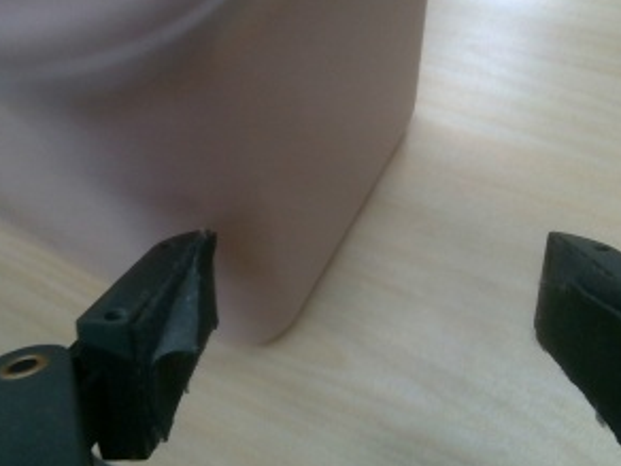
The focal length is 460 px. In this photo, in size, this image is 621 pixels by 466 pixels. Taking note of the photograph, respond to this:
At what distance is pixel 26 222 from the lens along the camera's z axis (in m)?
0.189

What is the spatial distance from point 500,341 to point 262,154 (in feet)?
0.361

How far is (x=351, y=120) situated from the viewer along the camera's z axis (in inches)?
6.19

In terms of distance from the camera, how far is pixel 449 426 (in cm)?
15.2

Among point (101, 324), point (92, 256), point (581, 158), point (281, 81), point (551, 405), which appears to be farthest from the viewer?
point (581, 158)

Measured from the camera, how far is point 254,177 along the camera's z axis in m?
0.118

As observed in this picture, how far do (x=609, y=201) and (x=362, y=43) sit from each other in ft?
0.414

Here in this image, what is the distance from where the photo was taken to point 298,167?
0.135 m

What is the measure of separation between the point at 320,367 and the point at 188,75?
11.5cm

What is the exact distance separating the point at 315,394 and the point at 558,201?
0.128 metres

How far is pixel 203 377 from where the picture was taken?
0.171 meters

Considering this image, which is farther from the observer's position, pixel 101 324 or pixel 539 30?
pixel 539 30

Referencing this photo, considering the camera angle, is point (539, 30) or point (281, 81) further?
point (539, 30)

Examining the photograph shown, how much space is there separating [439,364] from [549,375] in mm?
38

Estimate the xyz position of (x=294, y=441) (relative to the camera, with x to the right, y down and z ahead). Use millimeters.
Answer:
(-5, 70, 156)

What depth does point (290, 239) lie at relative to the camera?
5.79 inches

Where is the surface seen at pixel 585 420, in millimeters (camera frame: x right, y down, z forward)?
(90, 61, 147)

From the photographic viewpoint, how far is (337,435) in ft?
0.508

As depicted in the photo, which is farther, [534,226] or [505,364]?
[534,226]

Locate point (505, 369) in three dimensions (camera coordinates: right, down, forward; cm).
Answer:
(6.8, 4.8, 15.9)

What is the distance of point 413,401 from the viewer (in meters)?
0.157

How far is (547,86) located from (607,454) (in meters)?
0.170

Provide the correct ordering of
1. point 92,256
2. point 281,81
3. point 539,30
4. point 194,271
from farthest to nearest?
point 539,30
point 92,256
point 281,81
point 194,271
